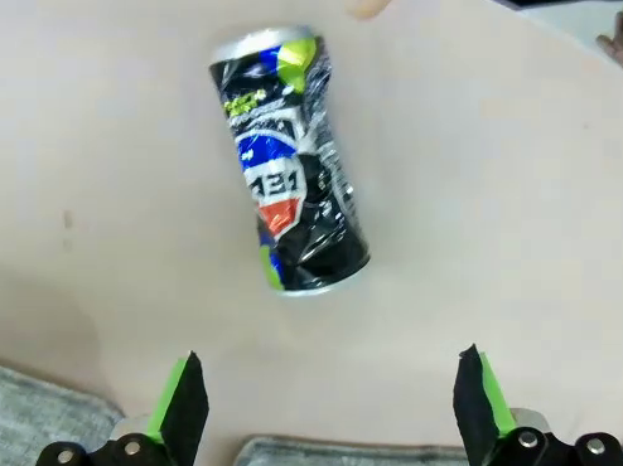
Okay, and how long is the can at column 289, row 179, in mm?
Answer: ~110 mm
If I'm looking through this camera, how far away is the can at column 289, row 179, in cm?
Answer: ~18.9 cm
